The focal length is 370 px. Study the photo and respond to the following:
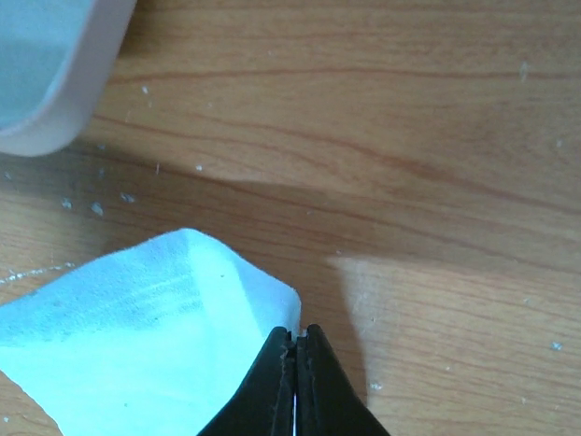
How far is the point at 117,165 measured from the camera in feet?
0.402

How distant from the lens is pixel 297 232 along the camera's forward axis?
0.387ft

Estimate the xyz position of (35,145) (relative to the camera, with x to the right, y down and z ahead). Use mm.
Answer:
(-57, -16, 81)

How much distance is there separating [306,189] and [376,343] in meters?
0.059

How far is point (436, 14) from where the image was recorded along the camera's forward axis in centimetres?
9.2

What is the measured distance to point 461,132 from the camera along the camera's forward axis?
9.9cm

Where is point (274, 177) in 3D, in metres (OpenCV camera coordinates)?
(-0.005, -0.012, 0.114)

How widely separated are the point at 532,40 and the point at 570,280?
0.069 m

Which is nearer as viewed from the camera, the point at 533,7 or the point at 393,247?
the point at 533,7

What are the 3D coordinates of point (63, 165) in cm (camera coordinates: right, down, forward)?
(-7.9, -1.8, 12.7)

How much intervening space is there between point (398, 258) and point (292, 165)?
4.4 centimetres

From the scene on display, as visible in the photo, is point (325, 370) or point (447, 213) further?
point (447, 213)

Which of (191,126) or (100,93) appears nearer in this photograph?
(100,93)

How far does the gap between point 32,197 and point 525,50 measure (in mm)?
164

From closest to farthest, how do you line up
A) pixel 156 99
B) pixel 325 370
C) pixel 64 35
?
pixel 325 370, pixel 64 35, pixel 156 99

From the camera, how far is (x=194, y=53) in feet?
0.347

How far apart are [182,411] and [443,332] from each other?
109 mm

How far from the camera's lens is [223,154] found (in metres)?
0.114

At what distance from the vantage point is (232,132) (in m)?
0.111

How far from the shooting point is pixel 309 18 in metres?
0.097

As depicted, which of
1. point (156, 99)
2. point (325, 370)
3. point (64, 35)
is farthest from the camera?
point (156, 99)

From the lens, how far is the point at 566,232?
0.103m
